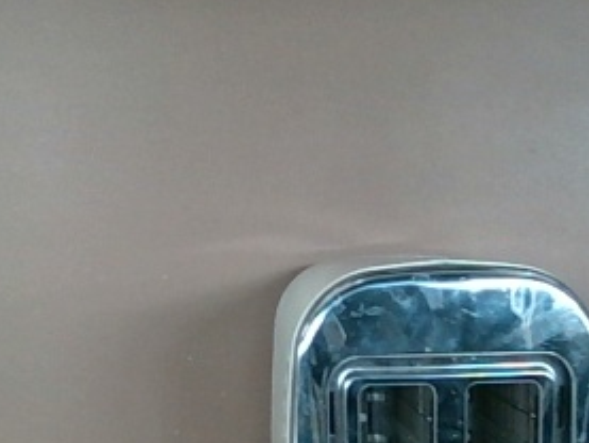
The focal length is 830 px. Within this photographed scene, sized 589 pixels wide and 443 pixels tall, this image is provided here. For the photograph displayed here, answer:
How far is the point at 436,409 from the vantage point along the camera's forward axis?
39.5 cm

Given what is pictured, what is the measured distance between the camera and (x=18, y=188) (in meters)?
0.556

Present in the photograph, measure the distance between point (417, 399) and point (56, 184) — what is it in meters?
0.287

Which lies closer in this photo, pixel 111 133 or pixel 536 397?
pixel 536 397

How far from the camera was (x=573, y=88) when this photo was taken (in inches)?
23.15

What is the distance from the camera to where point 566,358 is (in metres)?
0.397

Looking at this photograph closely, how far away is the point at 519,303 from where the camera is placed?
1.298ft

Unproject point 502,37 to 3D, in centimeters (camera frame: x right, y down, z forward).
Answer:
(14.1, -12.4, 58.5)

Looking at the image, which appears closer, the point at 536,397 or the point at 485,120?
the point at 536,397

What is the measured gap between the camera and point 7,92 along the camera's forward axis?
0.556m

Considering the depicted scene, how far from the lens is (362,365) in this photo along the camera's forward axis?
389mm

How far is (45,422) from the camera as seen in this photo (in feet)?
1.818

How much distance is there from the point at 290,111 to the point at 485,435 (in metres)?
0.248

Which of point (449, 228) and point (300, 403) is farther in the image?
point (449, 228)

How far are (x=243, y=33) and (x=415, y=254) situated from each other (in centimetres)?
19.1

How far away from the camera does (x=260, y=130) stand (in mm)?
570

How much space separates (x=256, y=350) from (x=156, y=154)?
5.94 inches

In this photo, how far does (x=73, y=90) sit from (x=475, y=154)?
0.278 metres

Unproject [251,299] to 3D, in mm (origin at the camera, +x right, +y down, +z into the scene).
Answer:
(-30, 54, 567)

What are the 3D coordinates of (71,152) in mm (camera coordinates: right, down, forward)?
(-152, -46, 559)

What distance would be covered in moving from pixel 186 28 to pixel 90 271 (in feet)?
0.579
